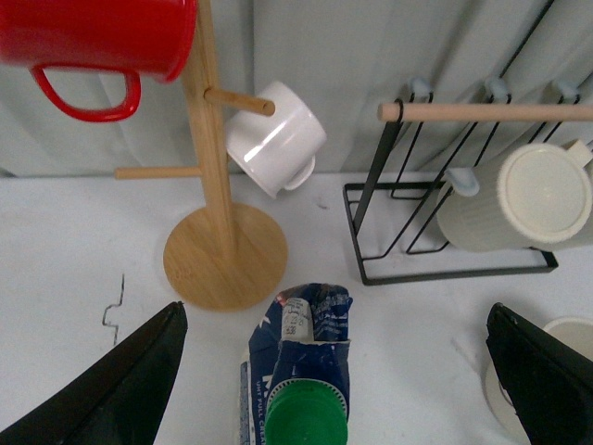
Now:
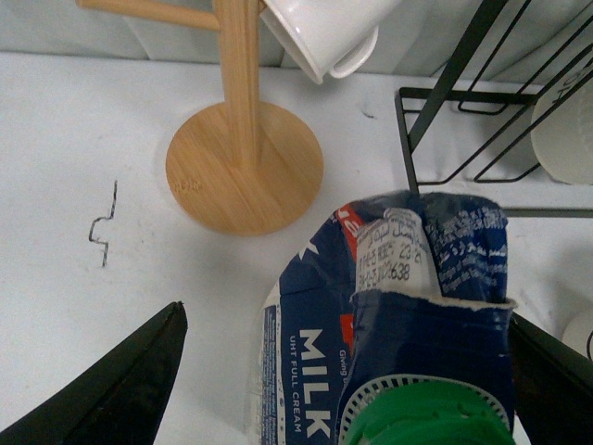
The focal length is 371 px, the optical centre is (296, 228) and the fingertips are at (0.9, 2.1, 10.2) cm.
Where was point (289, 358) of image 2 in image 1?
[256, 397]
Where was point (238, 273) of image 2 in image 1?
[222, 341]
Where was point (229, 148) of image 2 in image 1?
[212, 243]
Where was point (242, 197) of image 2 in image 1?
[224, 280]
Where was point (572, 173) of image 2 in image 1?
[467, 246]
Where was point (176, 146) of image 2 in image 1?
[171, 243]
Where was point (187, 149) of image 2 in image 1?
[180, 246]
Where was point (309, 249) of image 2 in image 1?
[265, 321]
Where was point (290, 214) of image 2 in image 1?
[262, 291]
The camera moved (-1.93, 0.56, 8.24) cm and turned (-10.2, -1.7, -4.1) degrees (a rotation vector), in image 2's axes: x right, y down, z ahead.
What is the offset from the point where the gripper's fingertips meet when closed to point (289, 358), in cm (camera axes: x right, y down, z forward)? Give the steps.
In image 1: (256, 397)
Lens distortion: small
Corrected for the turn = (256, 397) rotated by (10.2, 1.7, 4.1) degrees = (260, 320)
Disparity in y = 320 − 358 = -38 px
Pixels from centre = 320 − 228 = 92 px
Depth = (focal length × move down − pixels from centre × move ahead) / disparity = (371 × 0.56 − 92 × 8.24) / (-38) = (207.76 − 758.08) / (-38) = -550.32 / (-38) = 14.5 cm
Right of the camera = (x − centre x) × depth / focal length = (289 − 296) × 14.5 / 371 = -0.3 cm
Down from the camera = (y − centre y) × depth / focal length = (358 − 228) × 14.5 / 371 = 5.1 cm
From the fingertips = (right, down, depth) − fingertips = (-0.3, 5.1, 14.5) − (0.9, 2.1, 10.2) = (-1.2, 3.0, 4.3) cm
Would closing now pinch that exact spot? no
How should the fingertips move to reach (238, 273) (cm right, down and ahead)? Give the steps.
In image 1: (222, 341)
Lens distortion: small
Corrected for the turn = (222, 341) rotated by (10.2, 1.7, 4.1) degrees = (231, 267)
Disparity in x = 231 − 238 = -7 px, too small to triangulate
Estimated depth ≈ 27.4 cm
Right of the camera = (x − centre x) × depth / focal length = (238 − 296) × 27.4 / 371 = -4.3 cm
Down from the camera = (y − centre y) × depth / focal length = (273 − 228) × 27.4 / 371 = 3.3 cm
From the fingertips = (right, down, depth) − fingertips = (-4.3, 3.3, 27.4) − (0.9, 2.1, 10.2) = (-5.2, 1.2, 17.2) cm
Would closing now pinch that exact spot? no
